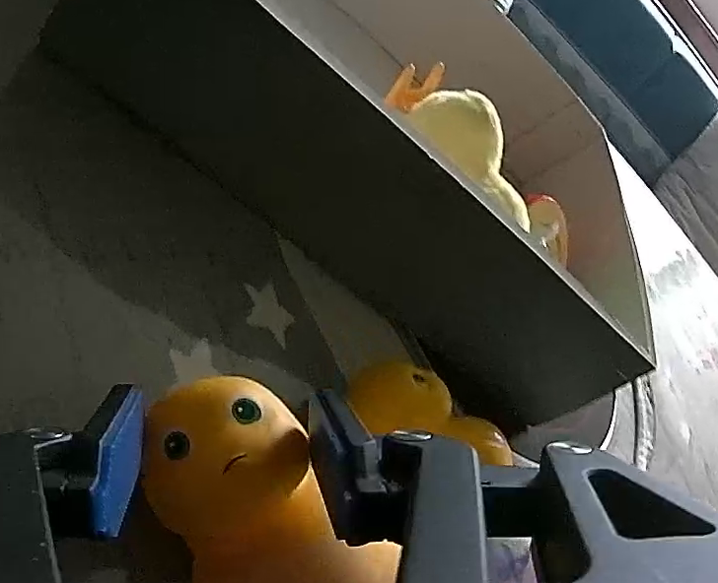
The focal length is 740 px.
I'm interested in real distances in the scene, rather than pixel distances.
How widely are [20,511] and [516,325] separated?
0.783 ft

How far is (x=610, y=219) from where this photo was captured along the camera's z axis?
0.387m

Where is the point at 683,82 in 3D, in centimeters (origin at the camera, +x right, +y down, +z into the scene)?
(95.4, -56.9, 191.2)

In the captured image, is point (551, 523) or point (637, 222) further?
point (637, 222)

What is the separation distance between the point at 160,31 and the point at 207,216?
0.224 feet

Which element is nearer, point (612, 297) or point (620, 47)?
point (612, 297)

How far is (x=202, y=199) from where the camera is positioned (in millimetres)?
255

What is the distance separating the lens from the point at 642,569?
0.072m

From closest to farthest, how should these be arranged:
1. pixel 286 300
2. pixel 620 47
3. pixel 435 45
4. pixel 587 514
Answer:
pixel 587 514
pixel 286 300
pixel 435 45
pixel 620 47

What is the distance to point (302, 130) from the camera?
0.236 metres

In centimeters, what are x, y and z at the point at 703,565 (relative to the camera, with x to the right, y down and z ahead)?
(3.9, 3.0, 7.1)

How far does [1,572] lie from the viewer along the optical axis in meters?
0.066

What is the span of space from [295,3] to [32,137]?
0.194 meters

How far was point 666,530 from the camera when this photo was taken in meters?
0.084

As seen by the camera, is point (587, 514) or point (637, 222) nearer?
point (587, 514)

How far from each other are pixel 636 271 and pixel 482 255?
0.423 feet

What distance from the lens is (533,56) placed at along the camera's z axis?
1.327 ft

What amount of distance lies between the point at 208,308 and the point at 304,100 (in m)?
0.073

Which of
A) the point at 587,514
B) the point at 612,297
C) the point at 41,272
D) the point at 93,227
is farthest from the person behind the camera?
the point at 612,297

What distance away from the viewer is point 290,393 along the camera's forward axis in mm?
242

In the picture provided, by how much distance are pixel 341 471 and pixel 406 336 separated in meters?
0.192

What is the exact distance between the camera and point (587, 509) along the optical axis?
3.34 inches

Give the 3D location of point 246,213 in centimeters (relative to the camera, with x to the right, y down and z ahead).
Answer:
(-4.1, -2.9, 26.9)
